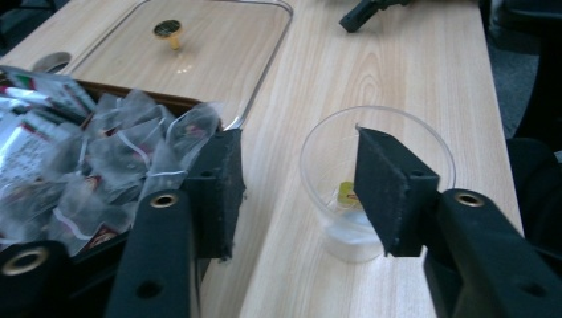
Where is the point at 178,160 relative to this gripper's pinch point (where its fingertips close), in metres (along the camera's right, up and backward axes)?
(-0.075, 0.001, -0.071)

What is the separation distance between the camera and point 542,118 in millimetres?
379

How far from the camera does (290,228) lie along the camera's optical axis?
0.22 meters

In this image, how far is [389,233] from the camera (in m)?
0.09

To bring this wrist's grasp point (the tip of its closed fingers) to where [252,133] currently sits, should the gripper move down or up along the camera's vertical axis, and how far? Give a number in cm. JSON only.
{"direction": "up", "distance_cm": 2.7}

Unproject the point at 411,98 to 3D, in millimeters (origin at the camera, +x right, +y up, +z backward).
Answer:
(128, 59, -281)

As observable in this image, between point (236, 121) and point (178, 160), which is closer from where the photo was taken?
point (178, 160)

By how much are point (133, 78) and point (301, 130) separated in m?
0.22

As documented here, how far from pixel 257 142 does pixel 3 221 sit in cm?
18.2

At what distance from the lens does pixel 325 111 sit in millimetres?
281

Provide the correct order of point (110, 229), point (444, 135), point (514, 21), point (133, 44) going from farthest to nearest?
point (133, 44)
point (514, 21)
point (444, 135)
point (110, 229)

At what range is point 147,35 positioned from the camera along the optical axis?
0.39m

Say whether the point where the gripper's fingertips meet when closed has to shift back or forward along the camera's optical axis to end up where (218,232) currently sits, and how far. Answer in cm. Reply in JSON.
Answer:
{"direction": "back", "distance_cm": 3.0}

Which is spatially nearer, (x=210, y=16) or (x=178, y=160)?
(x=178, y=160)

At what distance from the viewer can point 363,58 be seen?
31.8 cm

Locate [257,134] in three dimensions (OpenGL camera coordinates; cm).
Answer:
(-2.2, 2.4, -27.3)

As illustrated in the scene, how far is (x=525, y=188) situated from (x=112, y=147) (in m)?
0.37

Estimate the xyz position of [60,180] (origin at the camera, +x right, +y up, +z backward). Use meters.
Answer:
(-0.147, -0.014, -0.190)

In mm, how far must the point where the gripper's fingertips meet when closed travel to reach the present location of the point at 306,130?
162

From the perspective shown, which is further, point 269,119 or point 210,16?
point 210,16

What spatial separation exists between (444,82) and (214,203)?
0.29 m

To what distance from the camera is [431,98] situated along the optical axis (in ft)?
0.91

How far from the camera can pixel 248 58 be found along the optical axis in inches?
13.25

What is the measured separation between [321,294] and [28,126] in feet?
0.81

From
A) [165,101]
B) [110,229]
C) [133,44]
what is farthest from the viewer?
[133,44]

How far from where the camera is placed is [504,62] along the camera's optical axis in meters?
1.19

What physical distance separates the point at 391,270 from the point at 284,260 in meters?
0.07
